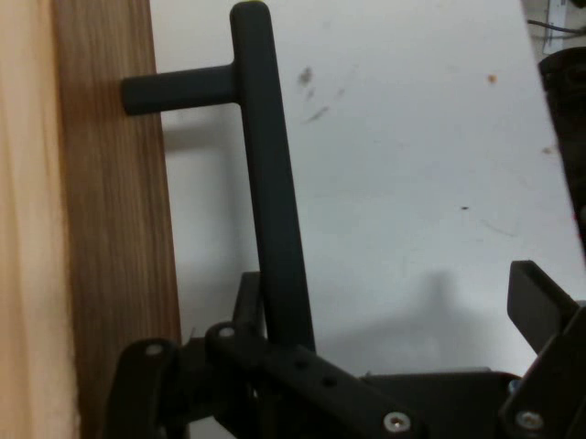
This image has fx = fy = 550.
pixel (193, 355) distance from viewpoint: 5.4 in
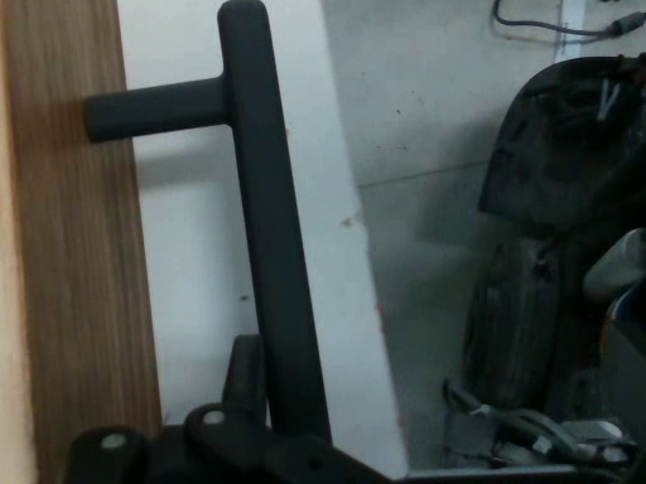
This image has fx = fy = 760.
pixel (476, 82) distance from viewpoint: 28.9 in
